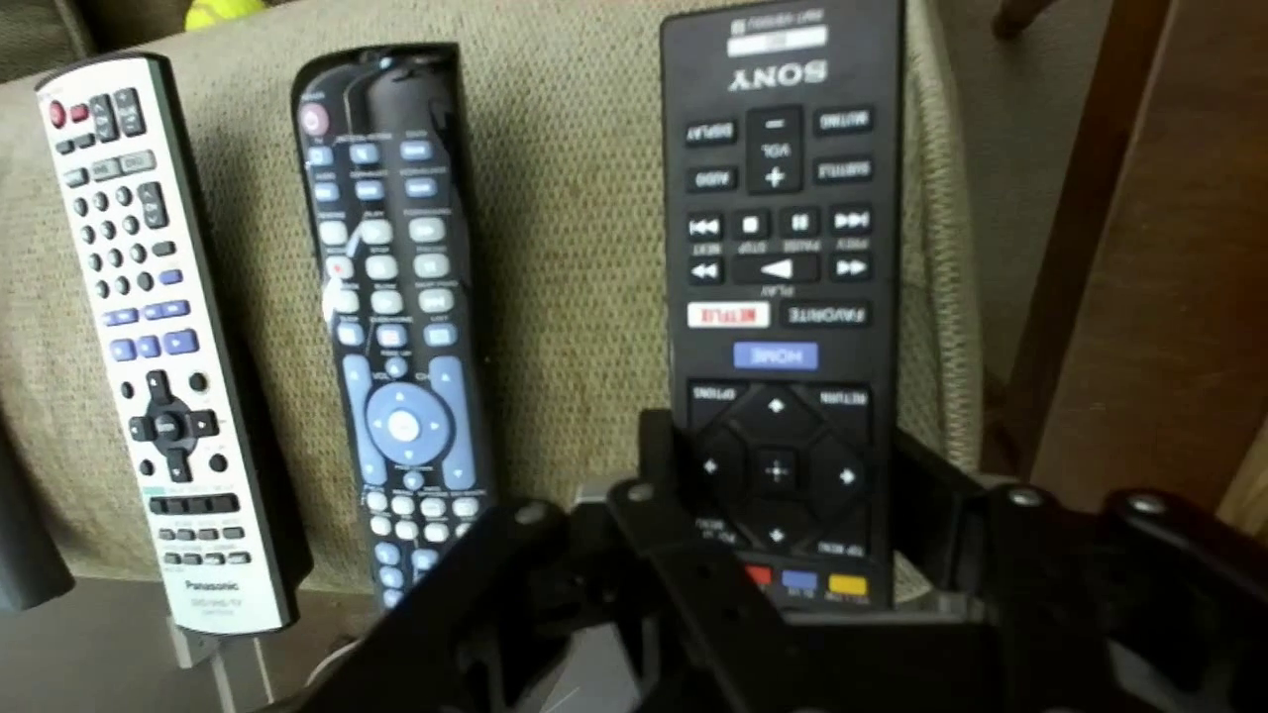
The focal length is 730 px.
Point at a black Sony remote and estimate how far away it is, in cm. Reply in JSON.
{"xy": [778, 327], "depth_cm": 13.7}
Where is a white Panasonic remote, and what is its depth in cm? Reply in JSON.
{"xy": [163, 367], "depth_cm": 24.2}
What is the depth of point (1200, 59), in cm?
26.2
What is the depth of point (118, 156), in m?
0.227
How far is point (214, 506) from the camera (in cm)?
24.7
